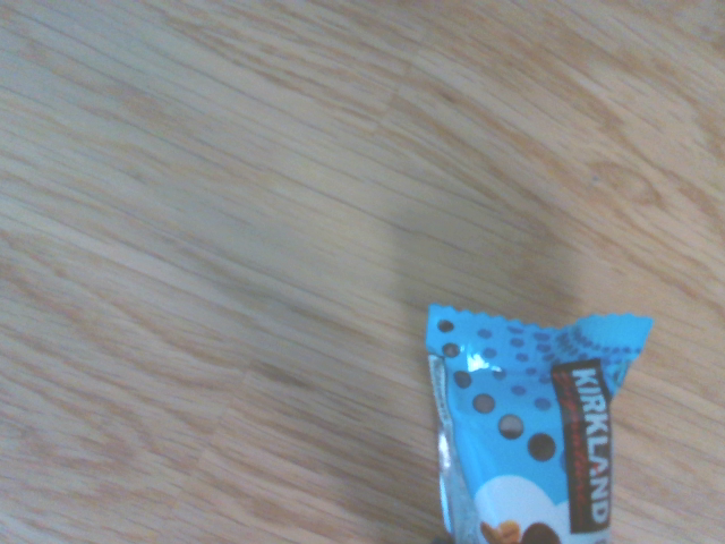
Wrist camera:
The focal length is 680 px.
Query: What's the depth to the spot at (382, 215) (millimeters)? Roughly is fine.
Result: 144 mm
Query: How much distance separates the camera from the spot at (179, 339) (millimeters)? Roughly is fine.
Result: 143 mm
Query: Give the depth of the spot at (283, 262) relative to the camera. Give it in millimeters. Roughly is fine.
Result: 143 mm
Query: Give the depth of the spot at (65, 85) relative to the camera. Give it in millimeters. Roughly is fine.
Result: 139 mm
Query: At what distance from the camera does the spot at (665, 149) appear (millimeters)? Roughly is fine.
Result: 147 mm
